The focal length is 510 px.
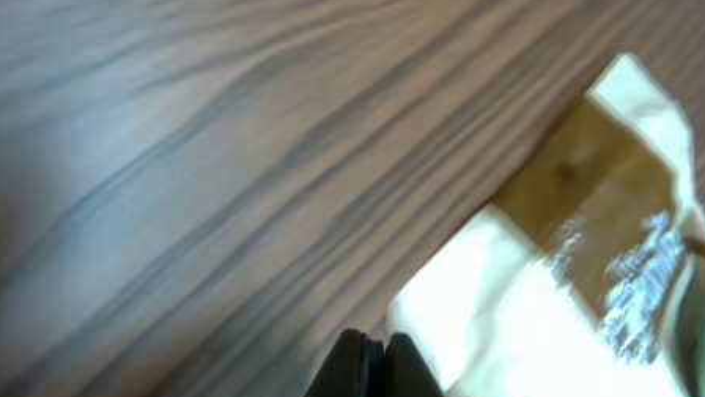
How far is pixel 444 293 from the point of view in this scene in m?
0.139

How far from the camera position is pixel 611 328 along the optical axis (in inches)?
5.71

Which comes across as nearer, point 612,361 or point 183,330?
point 183,330

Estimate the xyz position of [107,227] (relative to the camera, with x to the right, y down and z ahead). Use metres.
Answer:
(-0.045, 0.005, 0.097)

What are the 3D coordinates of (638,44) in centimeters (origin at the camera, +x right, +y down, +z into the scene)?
(12.6, -6.7, 21.6)

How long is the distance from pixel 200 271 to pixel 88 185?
0.027m

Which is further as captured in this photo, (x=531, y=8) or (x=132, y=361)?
(x=531, y=8)

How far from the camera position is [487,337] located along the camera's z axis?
138 mm

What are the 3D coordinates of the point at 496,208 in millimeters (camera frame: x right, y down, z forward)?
(43, 3, 152)

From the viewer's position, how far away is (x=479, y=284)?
0.464 feet

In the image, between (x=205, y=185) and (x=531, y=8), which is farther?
(x=531, y=8)

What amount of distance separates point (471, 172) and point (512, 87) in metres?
0.036

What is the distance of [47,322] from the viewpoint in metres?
0.091

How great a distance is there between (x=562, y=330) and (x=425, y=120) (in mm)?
69

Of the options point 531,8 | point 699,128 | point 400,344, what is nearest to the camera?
point 400,344

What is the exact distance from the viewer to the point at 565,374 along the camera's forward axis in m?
0.139

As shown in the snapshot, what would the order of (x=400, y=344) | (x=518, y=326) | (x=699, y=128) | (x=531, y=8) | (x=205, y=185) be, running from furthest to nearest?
1. (x=699, y=128)
2. (x=531, y=8)
3. (x=518, y=326)
4. (x=205, y=185)
5. (x=400, y=344)

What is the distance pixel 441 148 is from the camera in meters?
0.146

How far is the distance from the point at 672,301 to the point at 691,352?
0.016m

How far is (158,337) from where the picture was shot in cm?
10.1

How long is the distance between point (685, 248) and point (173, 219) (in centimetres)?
16.4

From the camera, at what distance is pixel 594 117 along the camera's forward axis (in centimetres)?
17.4

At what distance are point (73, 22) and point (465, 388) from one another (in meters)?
0.123
